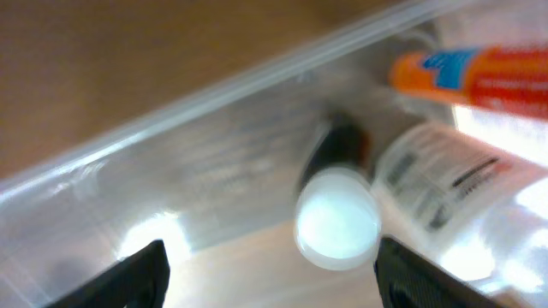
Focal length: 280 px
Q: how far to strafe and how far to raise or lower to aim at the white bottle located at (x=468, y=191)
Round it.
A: Right: 4 inches, up: 0 inches.
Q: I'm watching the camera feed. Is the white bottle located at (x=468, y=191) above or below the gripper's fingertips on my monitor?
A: Above.
